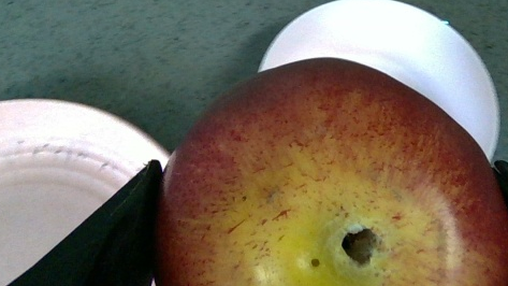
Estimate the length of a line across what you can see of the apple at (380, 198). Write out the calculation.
Actual span ≈ 6.5 cm
Opposite edges: (159, 198), (502, 198)
Span in the image = 502 - 159 = 343 px
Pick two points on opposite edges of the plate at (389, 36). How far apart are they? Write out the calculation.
Actual span ≈ 11.3 cm
Opposite edges: (292, 20), (497, 100)
Span in the image = √((497 - 292)² + (100 - 20)²) = 220 px
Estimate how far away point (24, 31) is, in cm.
28.5
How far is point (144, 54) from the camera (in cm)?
27.7
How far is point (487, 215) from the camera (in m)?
0.074
